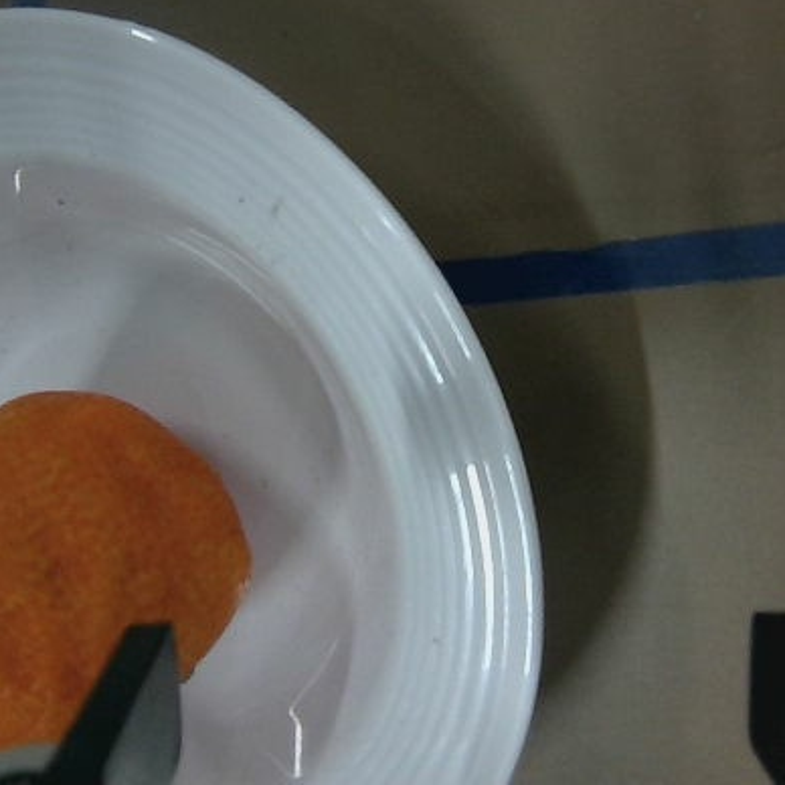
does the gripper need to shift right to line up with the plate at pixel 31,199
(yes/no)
No
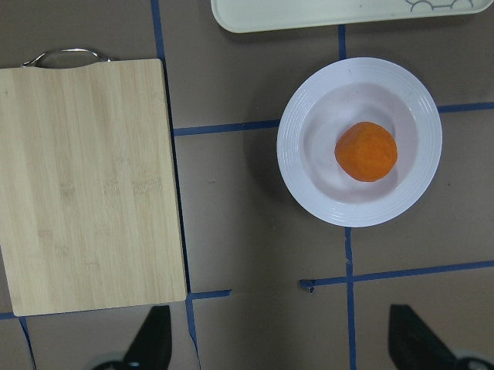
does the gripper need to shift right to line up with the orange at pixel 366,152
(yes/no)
Yes
